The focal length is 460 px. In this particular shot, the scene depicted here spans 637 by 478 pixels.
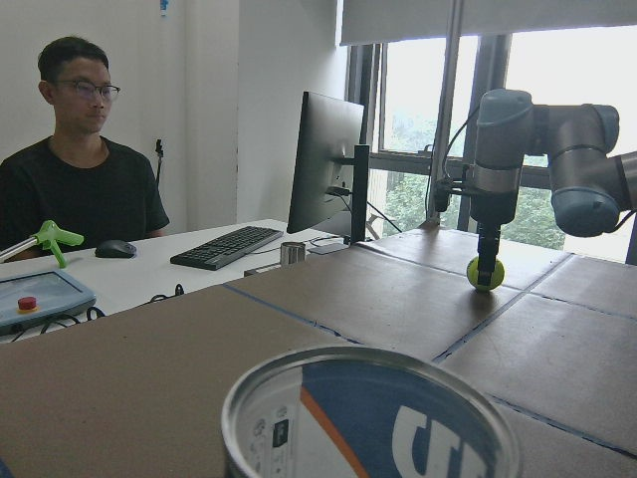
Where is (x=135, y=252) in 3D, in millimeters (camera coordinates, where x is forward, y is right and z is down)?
(1293, -511, 30)

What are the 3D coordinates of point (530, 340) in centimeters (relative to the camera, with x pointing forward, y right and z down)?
(66.4, 30.4, 14.1)

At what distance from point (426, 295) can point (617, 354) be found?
0.296 m

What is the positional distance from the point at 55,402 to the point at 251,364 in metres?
0.205

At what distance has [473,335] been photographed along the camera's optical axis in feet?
2.207

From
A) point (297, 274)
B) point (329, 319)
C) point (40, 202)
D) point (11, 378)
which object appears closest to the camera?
point (11, 378)

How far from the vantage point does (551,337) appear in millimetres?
680

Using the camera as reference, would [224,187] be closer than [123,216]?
No

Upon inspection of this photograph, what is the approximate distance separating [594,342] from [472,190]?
28.2cm

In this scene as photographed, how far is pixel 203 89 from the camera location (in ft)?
8.138

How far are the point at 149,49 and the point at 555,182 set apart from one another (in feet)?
7.998

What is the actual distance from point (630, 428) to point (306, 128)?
78.0 centimetres

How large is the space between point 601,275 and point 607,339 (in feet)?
1.248

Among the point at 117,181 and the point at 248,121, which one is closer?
the point at 117,181

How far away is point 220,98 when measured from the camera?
7.950 feet

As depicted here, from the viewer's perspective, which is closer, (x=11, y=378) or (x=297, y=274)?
(x=11, y=378)

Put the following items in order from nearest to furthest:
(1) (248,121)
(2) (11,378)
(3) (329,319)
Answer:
(2) (11,378) < (3) (329,319) < (1) (248,121)

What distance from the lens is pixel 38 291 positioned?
3.059ft

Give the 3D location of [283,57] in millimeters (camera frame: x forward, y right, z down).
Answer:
(2563, -198, -1021)

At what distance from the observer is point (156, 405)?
0.465m

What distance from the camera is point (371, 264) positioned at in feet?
3.254

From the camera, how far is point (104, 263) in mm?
1201

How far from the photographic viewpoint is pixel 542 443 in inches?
17.33
